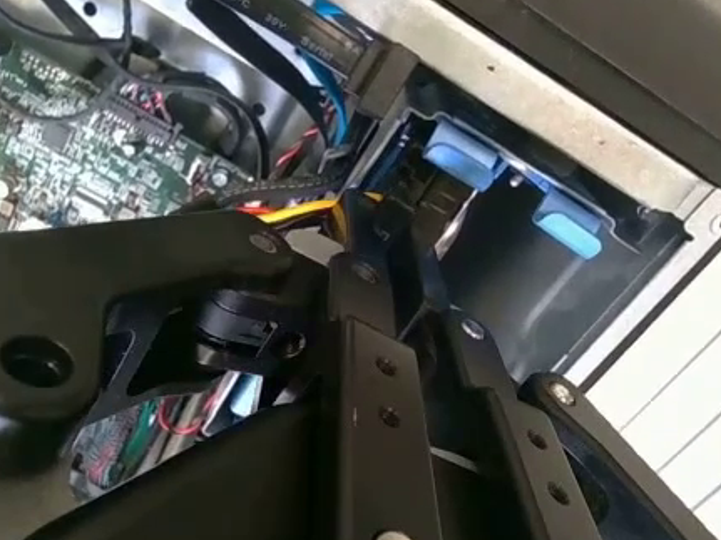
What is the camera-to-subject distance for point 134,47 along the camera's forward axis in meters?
0.27

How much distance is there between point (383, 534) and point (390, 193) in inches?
4.27

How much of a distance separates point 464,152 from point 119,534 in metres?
0.11

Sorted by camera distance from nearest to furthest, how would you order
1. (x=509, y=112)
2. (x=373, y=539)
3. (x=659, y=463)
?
(x=373, y=539)
(x=509, y=112)
(x=659, y=463)

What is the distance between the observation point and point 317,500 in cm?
7.2

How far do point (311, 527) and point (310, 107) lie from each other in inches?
5.54

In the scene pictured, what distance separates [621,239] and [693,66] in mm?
46

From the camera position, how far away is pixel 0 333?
68 millimetres

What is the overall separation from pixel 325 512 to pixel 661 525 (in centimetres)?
5.3

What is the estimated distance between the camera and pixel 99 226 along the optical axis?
0.09 m

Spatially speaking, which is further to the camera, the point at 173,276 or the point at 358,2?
the point at 358,2

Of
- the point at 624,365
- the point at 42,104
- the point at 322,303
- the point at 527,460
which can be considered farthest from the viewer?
the point at 624,365

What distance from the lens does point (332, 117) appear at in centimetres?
19.3

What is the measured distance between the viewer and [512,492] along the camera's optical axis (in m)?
0.08

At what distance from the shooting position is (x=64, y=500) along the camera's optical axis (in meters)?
0.07

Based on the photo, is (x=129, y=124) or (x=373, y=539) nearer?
(x=373, y=539)

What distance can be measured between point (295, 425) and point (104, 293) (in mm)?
29

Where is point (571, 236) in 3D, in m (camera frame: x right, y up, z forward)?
(0.049, 0.008, 0.154)

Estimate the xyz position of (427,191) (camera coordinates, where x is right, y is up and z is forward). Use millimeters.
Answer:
(16, 19, 160)

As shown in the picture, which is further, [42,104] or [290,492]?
[42,104]

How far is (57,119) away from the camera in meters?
0.29

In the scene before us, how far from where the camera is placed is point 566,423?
0.11 m

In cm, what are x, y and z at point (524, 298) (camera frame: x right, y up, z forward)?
(4.9, -0.9, 20.0)
